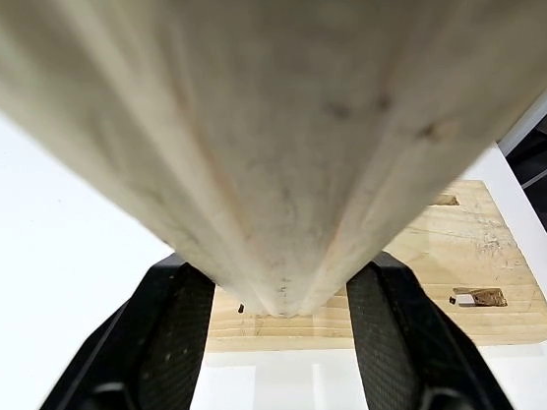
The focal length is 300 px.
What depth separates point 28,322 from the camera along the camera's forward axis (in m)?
0.196

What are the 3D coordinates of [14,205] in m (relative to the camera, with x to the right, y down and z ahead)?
(-0.204, 0.001, 0.245)

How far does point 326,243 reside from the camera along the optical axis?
6.2 centimetres

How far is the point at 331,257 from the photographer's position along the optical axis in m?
0.066

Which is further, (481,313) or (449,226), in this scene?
(449,226)

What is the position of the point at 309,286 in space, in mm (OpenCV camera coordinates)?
(10, 22, 78)

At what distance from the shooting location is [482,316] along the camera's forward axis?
171mm

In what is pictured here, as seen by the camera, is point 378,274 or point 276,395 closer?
point 378,274

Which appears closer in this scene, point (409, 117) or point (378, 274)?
point (409, 117)

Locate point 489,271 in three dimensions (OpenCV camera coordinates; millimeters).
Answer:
(146, 45, 193)

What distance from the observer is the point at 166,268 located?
7.1 cm

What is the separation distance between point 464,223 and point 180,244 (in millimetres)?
228

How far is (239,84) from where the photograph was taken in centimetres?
4.0

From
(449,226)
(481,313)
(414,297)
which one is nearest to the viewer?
(414,297)

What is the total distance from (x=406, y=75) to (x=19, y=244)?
28.2cm

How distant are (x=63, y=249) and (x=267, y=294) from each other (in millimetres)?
211

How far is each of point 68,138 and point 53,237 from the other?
23.1 cm

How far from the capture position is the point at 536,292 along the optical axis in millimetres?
182

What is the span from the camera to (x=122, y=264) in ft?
0.734

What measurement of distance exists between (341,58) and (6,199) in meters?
0.306

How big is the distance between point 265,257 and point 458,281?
0.584 feet

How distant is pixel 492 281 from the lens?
18.8 centimetres

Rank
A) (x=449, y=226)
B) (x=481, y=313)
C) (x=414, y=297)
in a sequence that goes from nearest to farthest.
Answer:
(x=414, y=297)
(x=481, y=313)
(x=449, y=226)
